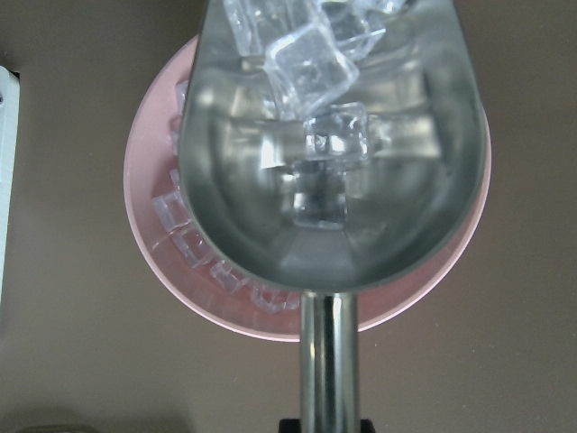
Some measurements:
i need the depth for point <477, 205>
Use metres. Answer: I'd say 0.241 metres.
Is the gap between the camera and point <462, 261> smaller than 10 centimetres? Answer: No
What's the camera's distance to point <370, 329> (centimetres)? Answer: Around 28.6 centimetres.
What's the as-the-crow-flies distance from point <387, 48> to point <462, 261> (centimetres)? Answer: That's roughly 18.9 centimetres.
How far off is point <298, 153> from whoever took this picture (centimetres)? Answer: Its depth is about 14.0 centimetres.
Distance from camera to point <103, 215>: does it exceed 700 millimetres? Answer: No
